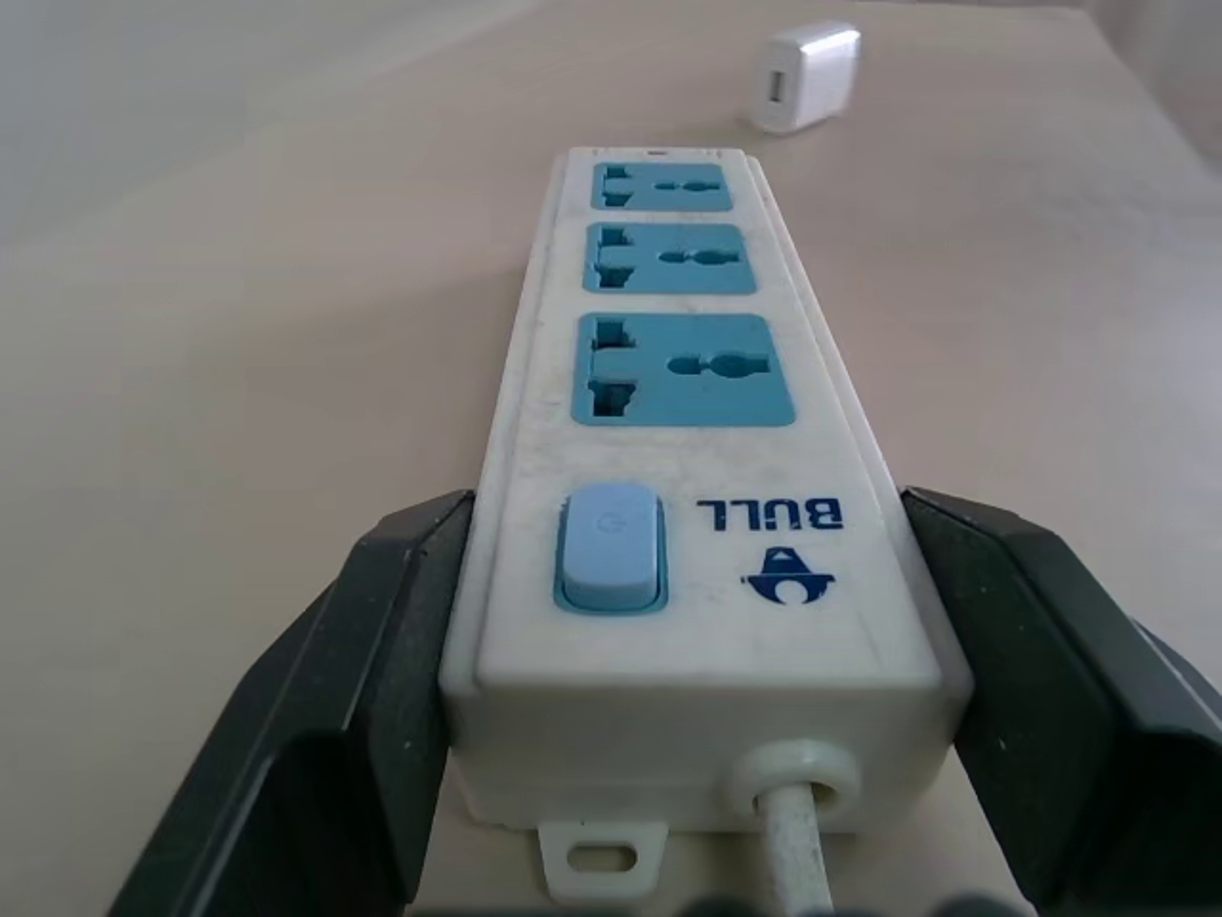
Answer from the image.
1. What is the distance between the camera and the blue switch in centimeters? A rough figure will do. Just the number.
9
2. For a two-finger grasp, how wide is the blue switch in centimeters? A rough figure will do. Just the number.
1
